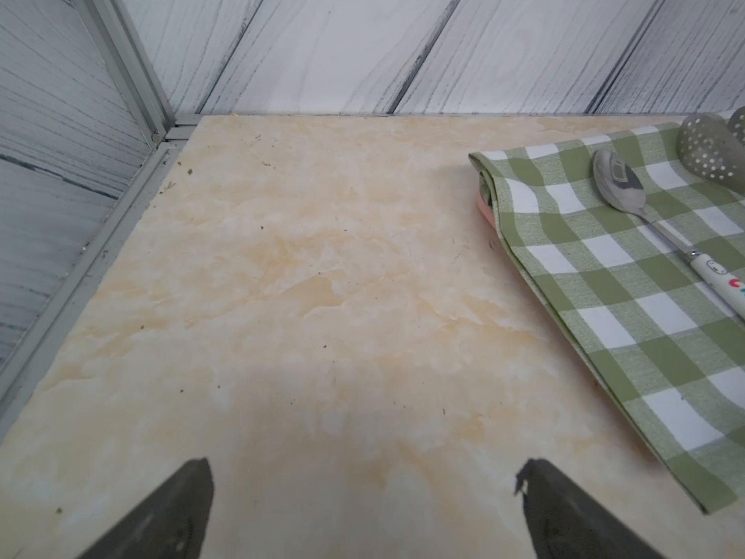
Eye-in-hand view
So how far away from us is the thin black strip @ (597, 99) in this picture? Round it.
Answer: 0.34 meters
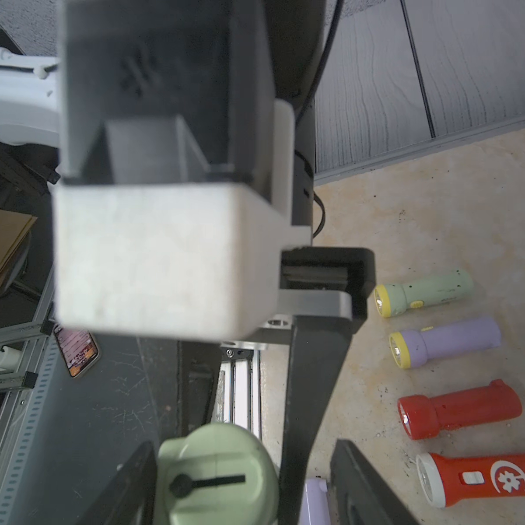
So how far away from us is the flashlight @ (433, 290) in this picture? Round it.
Answer: 0.40 meters
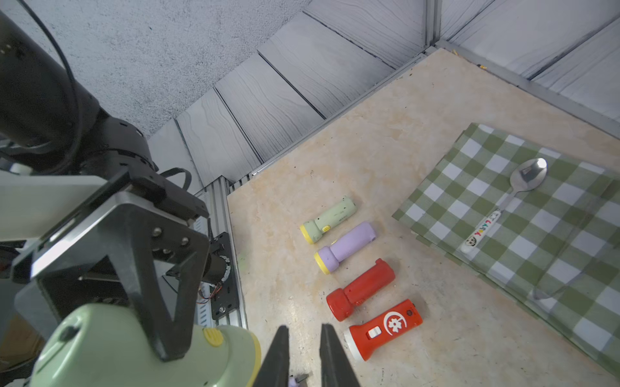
So how far away from us is the spoon @ (528, 175) in this picture? Round it.
Answer: 0.33 meters
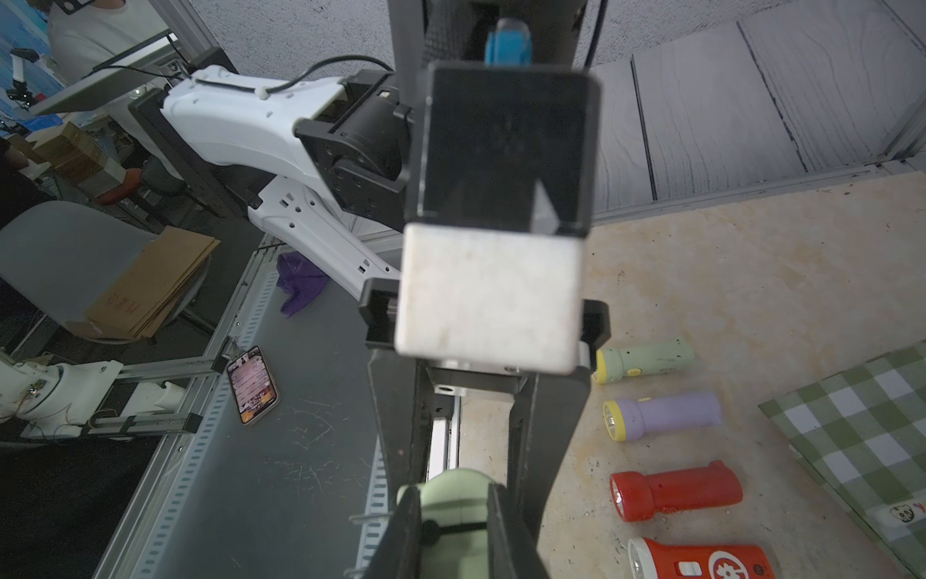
So how far away from us is the flashlight @ (689, 489) in this picture? Round it.
Answer: 0.34 meters
